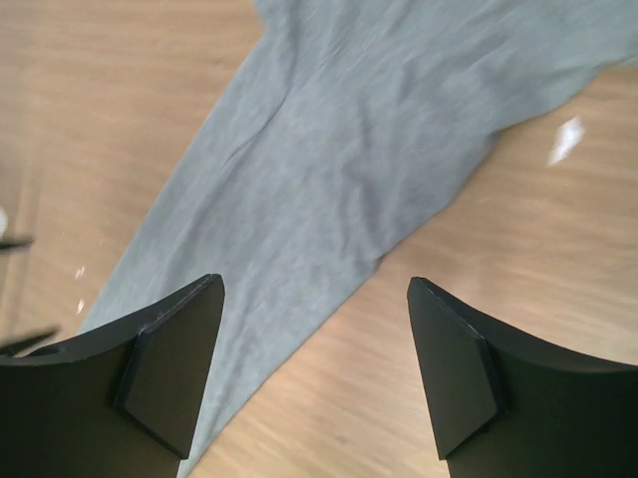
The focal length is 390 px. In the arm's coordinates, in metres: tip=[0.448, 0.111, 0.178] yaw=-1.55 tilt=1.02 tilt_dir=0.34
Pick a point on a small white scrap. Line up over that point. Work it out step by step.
Small white scrap: at (570, 133)
Going straight down, the gripper lands at: (415, 276)
Gap right in the picture ≈ 0.103 m
Gap up in the picture ≈ 0.093 m
Picture right, in the arm's axes = (cos(yaw), sin(yaw)) = (cos(-1.55), sin(-1.55)) = (0.021, -1.000)
Picture up, in the arm's axes = (-sin(yaw), cos(yaw)) = (1.000, 0.021)
Move = gap right × picture right + gap up × picture up = 0.103 × (0.021, -1.000) + 0.093 × (1.000, 0.021) = (0.095, -0.101) m
Target = tip + move = (0.448, 0.111) + (0.095, -0.101) = (0.543, 0.010) m
Distance to move = √(0.095² + (-0.101)²) = 0.139 m
Lined up before the move (within 0.02 m)? 0.139 ≥ 0.02, so no
